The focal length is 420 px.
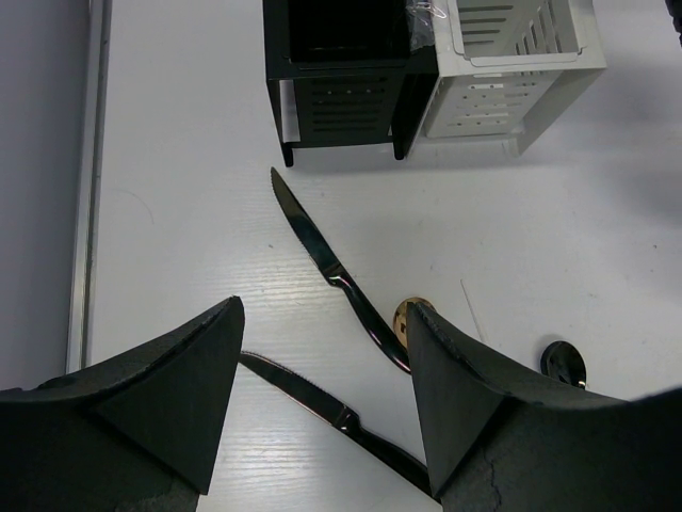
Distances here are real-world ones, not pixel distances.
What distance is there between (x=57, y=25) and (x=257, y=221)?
0.27 meters

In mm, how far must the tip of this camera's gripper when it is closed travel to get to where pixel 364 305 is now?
207

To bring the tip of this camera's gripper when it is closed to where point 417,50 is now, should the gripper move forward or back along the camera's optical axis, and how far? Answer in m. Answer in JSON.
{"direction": "forward", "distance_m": 0.108}

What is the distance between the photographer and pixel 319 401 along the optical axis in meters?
0.34

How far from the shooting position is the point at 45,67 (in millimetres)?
369

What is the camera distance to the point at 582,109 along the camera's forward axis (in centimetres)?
39.8

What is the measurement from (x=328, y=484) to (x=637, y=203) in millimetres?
370

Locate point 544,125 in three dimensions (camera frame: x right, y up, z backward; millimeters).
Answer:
(166, 108, -336)

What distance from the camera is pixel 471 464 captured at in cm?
7.9

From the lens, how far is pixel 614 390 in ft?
1.14

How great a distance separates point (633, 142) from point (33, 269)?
0.55 meters

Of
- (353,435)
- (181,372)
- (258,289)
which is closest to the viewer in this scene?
(181,372)

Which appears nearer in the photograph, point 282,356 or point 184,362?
point 184,362

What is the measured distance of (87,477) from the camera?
0.209 ft

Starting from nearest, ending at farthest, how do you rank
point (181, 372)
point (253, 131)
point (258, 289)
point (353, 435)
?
point (181, 372), point (353, 435), point (258, 289), point (253, 131)

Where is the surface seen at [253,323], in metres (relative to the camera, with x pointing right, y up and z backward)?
(-0.073, -0.055, -0.352)

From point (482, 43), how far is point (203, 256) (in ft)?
0.99

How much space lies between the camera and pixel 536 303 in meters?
0.36

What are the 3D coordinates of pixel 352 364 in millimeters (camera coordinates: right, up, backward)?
(11, -88, -348)

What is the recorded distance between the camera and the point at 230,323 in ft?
0.44

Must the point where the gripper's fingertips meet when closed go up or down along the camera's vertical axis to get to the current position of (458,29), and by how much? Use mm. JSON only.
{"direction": "up", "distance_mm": 162}

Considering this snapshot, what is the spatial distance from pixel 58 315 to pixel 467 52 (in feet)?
1.40

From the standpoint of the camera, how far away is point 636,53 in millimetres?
411

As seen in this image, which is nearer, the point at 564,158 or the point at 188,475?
the point at 188,475

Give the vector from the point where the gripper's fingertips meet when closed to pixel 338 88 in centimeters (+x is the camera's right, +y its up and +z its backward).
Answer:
(0.5, 13.1, -12.6)

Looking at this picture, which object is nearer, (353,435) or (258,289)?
(353,435)

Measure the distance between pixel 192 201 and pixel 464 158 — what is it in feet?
0.82
